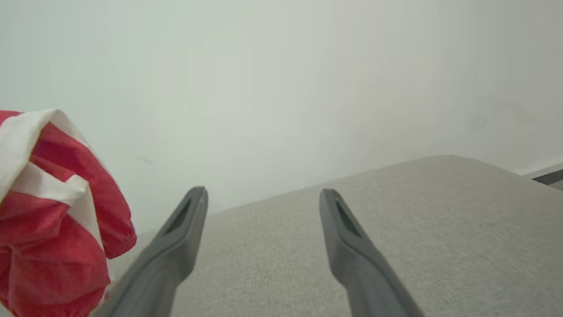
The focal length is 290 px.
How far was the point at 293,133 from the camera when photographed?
2.236 ft

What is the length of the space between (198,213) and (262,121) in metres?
0.579

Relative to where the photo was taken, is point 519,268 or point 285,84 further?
point 285,84

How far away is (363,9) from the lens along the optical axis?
0.603 metres

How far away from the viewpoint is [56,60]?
0.566 meters

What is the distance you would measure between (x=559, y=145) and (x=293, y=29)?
0.859 meters

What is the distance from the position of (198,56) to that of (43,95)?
0.352m

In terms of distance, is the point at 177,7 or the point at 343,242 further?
the point at 177,7

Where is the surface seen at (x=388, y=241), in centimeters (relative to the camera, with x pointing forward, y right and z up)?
(30.5, 11.1, -8.7)

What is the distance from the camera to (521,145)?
32.08 inches

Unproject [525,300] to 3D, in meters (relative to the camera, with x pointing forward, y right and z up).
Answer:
(0.219, 0.184, -0.108)

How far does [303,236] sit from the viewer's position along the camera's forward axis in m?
0.343

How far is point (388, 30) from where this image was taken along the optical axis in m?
0.625

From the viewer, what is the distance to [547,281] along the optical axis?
0.231 meters

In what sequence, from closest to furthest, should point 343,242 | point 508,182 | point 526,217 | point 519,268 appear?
point 343,242, point 519,268, point 526,217, point 508,182

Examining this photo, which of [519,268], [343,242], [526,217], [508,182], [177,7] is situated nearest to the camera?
[343,242]

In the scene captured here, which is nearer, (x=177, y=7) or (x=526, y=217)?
(x=526, y=217)

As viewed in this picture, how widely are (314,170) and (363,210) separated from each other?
1.154 feet

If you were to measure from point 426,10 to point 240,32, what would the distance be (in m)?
0.402

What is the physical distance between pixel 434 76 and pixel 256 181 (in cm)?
48.9

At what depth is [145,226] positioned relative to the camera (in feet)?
2.330

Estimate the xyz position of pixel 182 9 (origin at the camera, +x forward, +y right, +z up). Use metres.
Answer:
(0.562, -0.201, 0.303)

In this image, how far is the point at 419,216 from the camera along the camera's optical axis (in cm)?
33.8
